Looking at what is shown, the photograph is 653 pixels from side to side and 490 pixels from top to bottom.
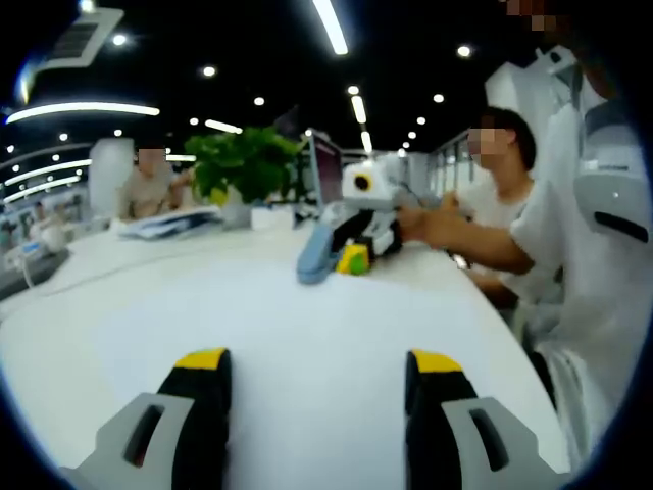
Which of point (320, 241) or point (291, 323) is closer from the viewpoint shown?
point (291, 323)

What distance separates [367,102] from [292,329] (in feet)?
15.496

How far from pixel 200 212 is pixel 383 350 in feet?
2.043

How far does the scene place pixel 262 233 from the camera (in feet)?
1.521

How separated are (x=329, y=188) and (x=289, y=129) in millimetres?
1418

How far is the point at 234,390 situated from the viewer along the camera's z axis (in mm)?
92

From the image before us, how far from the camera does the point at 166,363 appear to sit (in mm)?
98

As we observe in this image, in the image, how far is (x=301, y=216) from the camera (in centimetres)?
59.2

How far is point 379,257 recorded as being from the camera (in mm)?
316

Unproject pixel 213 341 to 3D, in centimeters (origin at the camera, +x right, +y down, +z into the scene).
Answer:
(-7.8, 6.1, 12.9)

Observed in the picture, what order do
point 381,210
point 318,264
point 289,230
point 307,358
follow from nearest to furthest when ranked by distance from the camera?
1. point 307,358
2. point 318,264
3. point 381,210
4. point 289,230

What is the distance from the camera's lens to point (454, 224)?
326 mm

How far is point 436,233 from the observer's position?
34.1 cm

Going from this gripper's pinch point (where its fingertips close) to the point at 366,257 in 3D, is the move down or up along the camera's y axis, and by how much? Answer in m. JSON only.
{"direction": "up", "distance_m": 0.045}

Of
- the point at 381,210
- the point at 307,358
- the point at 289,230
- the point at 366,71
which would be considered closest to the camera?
the point at 307,358

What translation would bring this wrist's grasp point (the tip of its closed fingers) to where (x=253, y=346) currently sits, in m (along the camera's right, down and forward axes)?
(-0.045, 0.011, 0.006)

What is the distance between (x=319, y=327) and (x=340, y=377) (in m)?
0.051

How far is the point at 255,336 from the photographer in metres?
0.141

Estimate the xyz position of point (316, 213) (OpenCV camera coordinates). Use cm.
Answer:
(-2.5, -11.1, 60.8)

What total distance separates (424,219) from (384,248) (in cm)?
13.3

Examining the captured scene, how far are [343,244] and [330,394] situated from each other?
22.5 cm

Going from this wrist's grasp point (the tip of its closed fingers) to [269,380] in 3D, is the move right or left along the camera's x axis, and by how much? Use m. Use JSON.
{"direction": "left", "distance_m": 0.028}

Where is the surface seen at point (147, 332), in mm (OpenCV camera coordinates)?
(-142, 63, 121)

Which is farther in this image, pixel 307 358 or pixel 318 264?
pixel 318 264

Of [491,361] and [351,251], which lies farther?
[351,251]

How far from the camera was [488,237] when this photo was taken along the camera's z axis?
295 millimetres

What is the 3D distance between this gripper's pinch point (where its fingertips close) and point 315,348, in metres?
0.015
